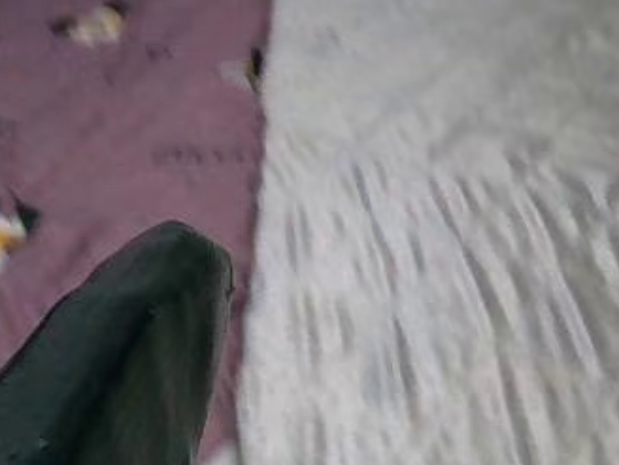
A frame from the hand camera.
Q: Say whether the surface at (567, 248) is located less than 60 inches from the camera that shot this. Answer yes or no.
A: Yes.
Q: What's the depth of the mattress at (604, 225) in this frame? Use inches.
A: 25.6 inches.
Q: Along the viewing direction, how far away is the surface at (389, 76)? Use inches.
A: 36.7 inches.
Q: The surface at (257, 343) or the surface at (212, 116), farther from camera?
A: The surface at (212, 116).
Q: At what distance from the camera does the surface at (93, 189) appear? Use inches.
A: 32.3 inches.
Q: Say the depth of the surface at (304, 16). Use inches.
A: 44.1 inches.
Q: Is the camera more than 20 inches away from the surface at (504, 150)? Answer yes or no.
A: Yes.
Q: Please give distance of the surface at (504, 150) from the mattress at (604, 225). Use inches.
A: 6.0 inches.
